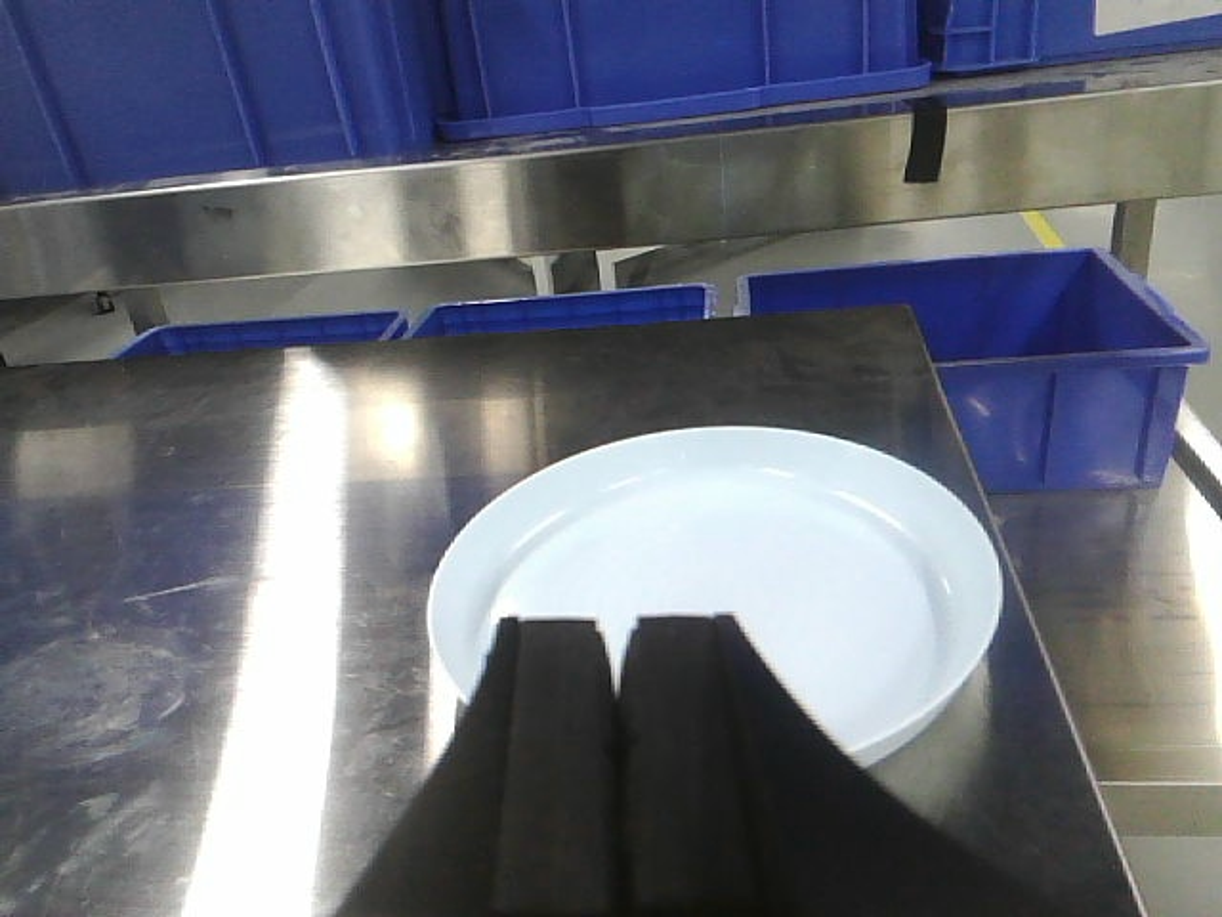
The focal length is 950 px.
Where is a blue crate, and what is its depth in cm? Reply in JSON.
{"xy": [541, 65], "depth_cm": 69.0}
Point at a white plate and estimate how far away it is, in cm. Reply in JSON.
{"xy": [860, 574], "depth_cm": 32.9}
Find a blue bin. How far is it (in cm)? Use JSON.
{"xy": [969, 37], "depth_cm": 65.5}
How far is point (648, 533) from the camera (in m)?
0.36
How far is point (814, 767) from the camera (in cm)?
8.4
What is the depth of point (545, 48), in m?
0.69
